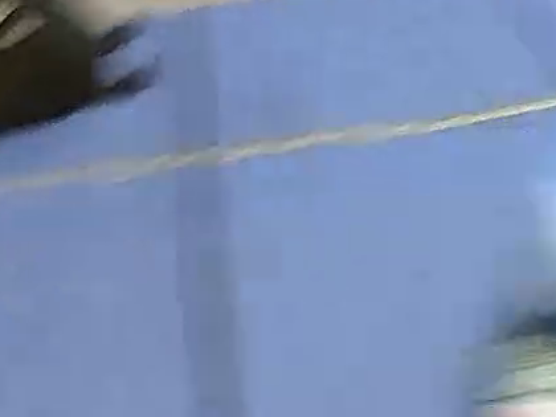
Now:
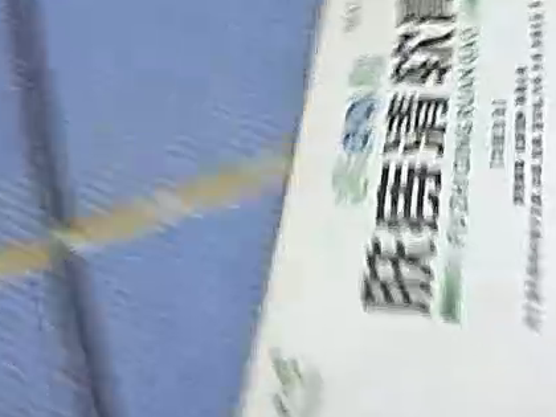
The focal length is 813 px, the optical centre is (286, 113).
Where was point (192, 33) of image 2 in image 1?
[350, 388]
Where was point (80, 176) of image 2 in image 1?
out of view
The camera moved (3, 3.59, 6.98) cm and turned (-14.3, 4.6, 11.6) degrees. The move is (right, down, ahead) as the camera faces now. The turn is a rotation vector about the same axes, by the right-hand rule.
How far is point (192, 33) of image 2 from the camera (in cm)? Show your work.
Same point in image 1: (350, 388)
Lens distortion: too large to triangulate
Depth by eye ≈ 17.5 cm
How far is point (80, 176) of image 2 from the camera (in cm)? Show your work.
Same point in image 1: out of view, so can't triangulate
Depth by eye ≈ 15.8 cm
